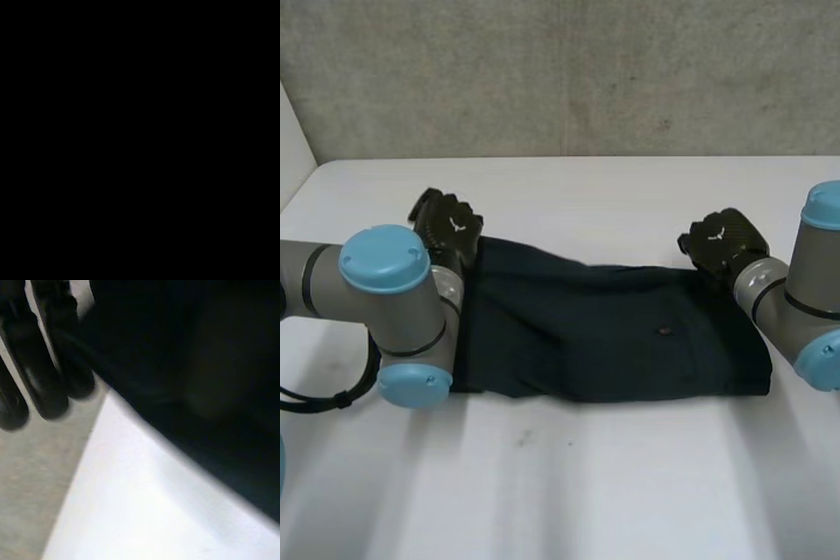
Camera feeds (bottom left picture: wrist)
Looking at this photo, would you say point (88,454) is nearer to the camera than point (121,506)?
No.
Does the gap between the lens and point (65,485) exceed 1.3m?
No.
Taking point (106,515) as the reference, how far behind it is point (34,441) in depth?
0.112m.
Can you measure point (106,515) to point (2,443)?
Around 0.223m.
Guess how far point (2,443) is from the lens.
Around 0.521m.
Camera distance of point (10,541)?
It's roughly 0.548m from the lens.
